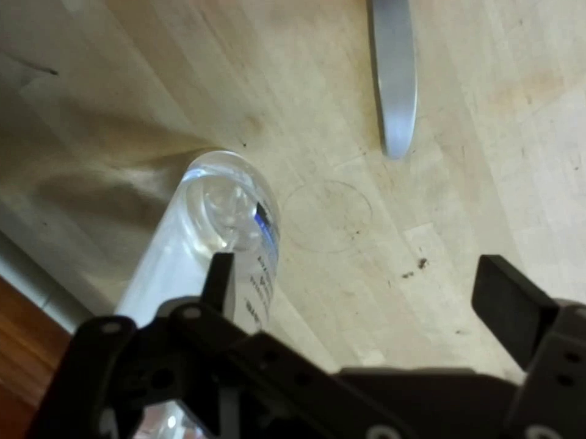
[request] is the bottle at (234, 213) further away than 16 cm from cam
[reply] Yes.
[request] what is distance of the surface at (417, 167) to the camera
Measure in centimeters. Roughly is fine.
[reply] 31 cm.
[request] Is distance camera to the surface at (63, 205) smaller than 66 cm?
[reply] Yes.
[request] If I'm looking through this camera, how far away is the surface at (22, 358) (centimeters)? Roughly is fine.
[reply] 23 cm.
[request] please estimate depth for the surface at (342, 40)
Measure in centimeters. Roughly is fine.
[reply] 26 cm.
